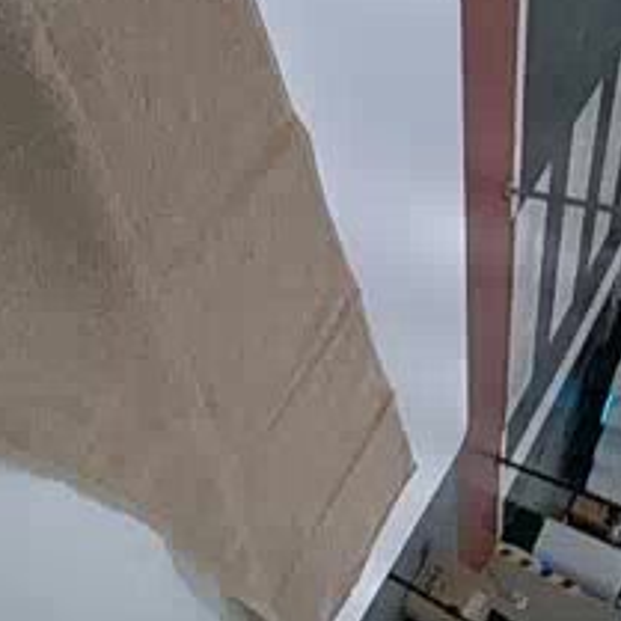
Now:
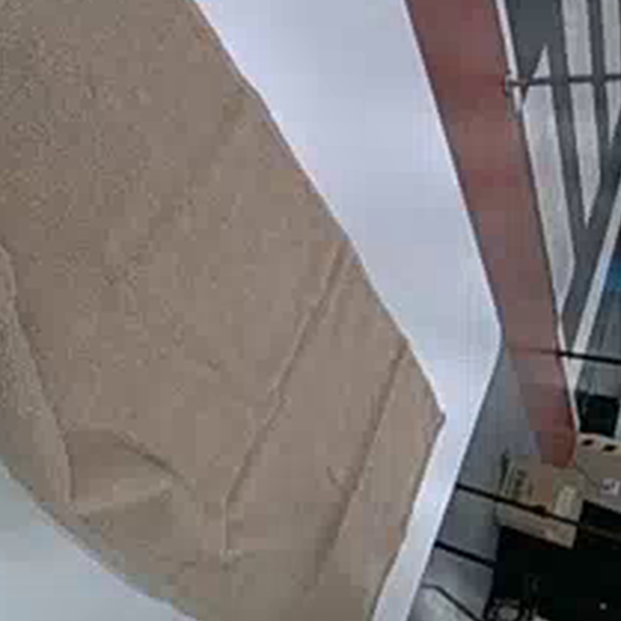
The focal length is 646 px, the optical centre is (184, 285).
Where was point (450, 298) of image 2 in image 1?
[431, 382]
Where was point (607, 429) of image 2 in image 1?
[527, 543]
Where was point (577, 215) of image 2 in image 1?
[544, 331]
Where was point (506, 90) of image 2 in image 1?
[506, 195]
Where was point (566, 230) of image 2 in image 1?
[530, 344]
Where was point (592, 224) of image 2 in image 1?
[555, 343]
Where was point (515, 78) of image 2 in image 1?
[516, 186]
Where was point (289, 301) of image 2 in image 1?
[289, 348]
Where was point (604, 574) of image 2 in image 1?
out of view
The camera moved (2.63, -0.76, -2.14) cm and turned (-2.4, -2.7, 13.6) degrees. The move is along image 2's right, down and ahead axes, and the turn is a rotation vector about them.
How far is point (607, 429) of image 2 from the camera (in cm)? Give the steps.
In image 1: (527, 543)
Lens distortion: small
Corrected for the turn = (527, 543) rotated by (2.4, 2.7, -13.6) degrees = (611, 427)
Disparity in x = 611 - 607 = 4 px, too small to triangulate
Estimated depth: about 658.0 cm
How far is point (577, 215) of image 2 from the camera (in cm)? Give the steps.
In image 1: (544, 331)
Lens distortion: small
Corrected for the turn = (544, 331) rotated by (2.4, 2.7, -13.6) degrees = (583, 213)
Disparity in x = 583 - 577 = 6 px, too small to triangulate
Estimated depth: about 521.5 cm
